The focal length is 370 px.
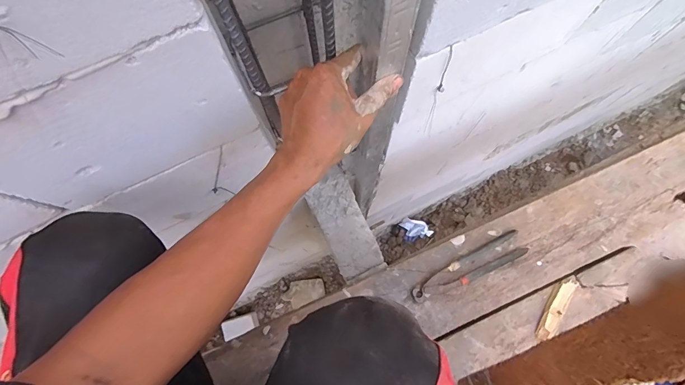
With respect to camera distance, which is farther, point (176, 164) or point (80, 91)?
point (176, 164)

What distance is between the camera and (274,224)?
1.143 ft

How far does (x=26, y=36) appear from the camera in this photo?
0.712 feet

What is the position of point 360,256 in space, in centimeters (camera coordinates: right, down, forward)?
(3.8, 13.8, 80.3)

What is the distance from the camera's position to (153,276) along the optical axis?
295 millimetres

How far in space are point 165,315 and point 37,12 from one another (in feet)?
0.71

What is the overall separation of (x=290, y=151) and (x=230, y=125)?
101 millimetres

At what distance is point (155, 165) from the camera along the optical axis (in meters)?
0.42

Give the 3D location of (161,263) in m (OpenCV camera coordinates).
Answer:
(-0.151, 0.059, 0.307)

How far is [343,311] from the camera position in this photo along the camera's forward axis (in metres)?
0.27

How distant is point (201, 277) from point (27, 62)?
7.38 inches

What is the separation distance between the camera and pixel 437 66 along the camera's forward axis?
0.52 m

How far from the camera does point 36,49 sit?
0.23 metres

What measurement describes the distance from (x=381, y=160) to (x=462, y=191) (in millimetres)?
1627

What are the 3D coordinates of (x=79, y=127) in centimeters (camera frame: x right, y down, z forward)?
(-22.0, -5.5, 30.9)

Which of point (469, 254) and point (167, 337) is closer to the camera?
point (167, 337)

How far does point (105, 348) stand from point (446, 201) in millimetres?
2221

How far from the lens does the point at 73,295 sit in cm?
31.4

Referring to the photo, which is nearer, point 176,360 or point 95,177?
point 176,360

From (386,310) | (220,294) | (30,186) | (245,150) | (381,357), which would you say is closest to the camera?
(381,357)

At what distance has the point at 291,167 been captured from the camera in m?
0.35

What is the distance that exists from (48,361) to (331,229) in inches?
22.98

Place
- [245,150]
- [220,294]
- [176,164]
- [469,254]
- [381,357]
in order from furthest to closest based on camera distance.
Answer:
[469,254] → [245,150] → [176,164] → [220,294] → [381,357]
